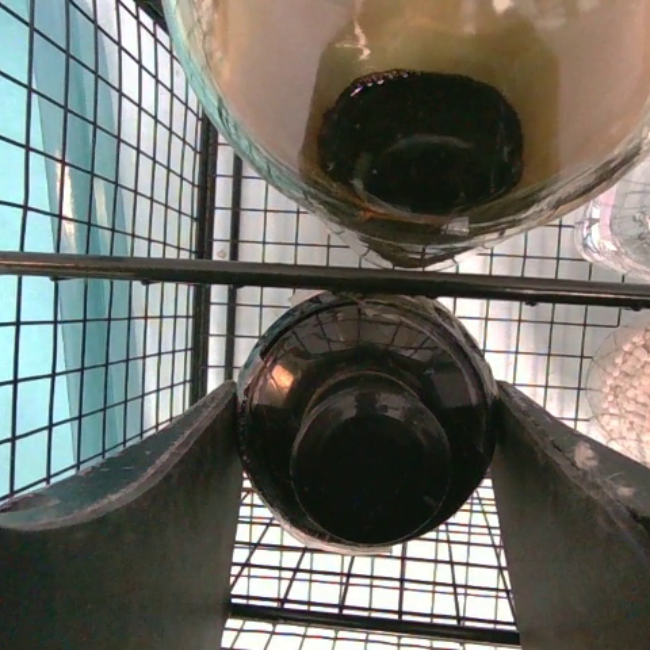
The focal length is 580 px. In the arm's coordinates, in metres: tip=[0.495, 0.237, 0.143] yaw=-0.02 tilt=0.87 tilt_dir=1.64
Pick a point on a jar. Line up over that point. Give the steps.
Jar: at (373, 462)
Spot straight below the gripper: (368, 394)
Offset right in the image ≈ 0.006 m
Offset up in the image ≈ -0.006 m
Image right, in the arm's axes = (cos(yaw), sin(yaw)) = (cos(-0.02), sin(-0.02)) = (1.000, -0.020)
Image up, in the arm's axes = (-sin(yaw), cos(yaw)) = (0.020, 1.000)
Move = offset right × image right + offset up × image up = 0.006 × (1.000, -0.020) + (-0.006) × (0.020, 1.000) = (0.006, -0.006) m
New position = tip + move = (0.495, 0.237) + (0.006, -0.006) = (0.501, 0.231) m
Length of the move = √(0.006² + (-0.006)²) = 0.008 m
Lined up before moving (within 0.02 m)? 0.008 < 0.02, so yes
